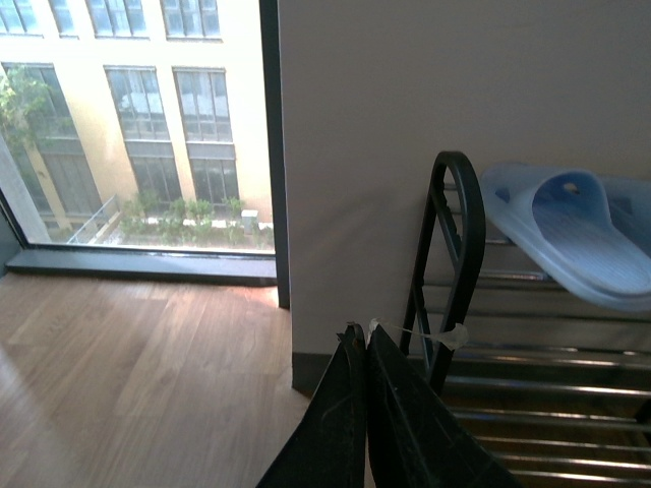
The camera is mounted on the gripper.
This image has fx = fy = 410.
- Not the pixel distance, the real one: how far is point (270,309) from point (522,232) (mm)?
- Somewhere around 720mm.
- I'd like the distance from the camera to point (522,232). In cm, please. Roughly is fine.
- Roughly 38cm from the viewpoint.
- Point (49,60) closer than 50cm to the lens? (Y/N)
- N
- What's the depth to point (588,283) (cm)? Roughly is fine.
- About 32cm from the camera.
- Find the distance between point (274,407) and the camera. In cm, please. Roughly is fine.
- 78cm or so.
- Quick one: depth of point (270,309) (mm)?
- 1001mm or so.
